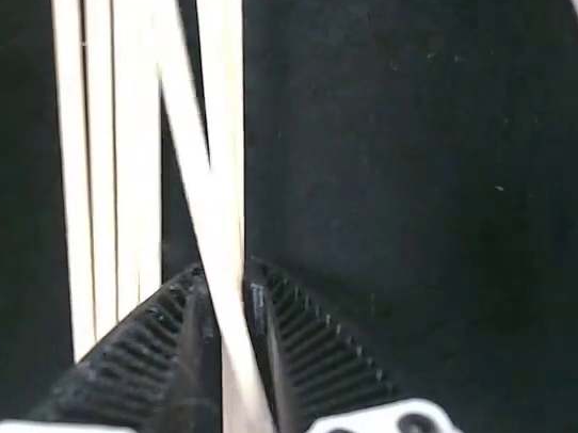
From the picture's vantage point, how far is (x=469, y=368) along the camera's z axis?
0.521 ft

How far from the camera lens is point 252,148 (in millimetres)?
136

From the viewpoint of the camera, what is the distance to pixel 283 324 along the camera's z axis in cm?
10.8

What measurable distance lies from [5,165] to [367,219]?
102mm

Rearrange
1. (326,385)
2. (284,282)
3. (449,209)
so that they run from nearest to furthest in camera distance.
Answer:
(326,385), (284,282), (449,209)

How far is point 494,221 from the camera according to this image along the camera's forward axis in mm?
150

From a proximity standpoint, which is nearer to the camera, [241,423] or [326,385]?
[326,385]

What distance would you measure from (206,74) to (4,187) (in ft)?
0.206

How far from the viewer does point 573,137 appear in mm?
149

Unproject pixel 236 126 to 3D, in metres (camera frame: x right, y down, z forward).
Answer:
(-0.014, -0.025, 0.131)

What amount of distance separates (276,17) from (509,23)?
66 millimetres

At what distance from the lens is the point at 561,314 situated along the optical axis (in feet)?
0.524

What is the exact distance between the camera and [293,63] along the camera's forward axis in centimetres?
13.3

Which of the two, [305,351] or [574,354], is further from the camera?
[574,354]

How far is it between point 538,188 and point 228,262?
0.314ft

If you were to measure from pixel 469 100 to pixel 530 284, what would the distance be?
6.1 cm

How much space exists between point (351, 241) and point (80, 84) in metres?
0.087

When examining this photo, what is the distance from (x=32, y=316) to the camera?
0.445 feet

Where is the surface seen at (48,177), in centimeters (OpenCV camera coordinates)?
(-6.6, -1.1, 13.0)

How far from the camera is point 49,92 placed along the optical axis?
12.6 cm

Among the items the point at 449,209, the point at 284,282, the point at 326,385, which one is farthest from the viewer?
the point at 449,209

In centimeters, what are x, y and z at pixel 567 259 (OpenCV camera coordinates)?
(8.7, 1.3, 15.6)
